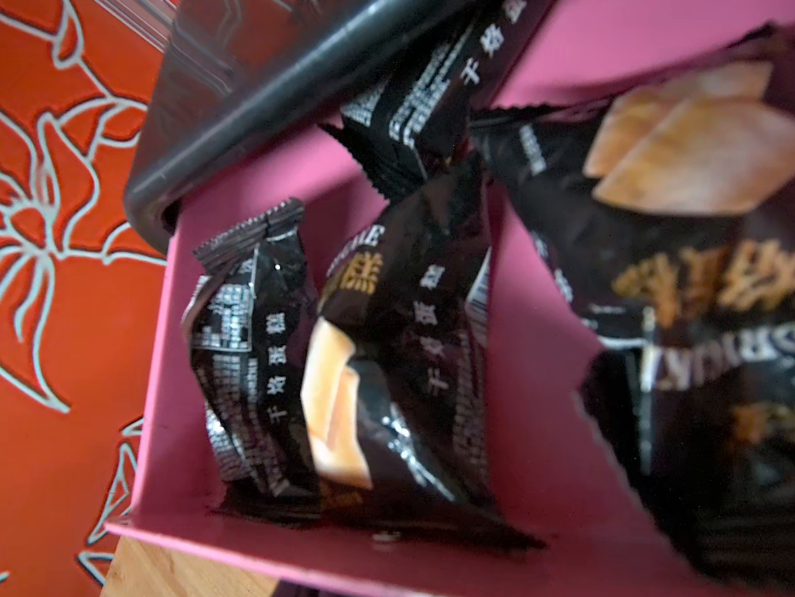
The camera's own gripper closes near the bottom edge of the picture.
how far r the fingers from the pink drawer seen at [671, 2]
A) 7.0 centimetres B) 46.9 centimetres C) 24.9 centimetres D) 13.2 centimetres
Answer: D
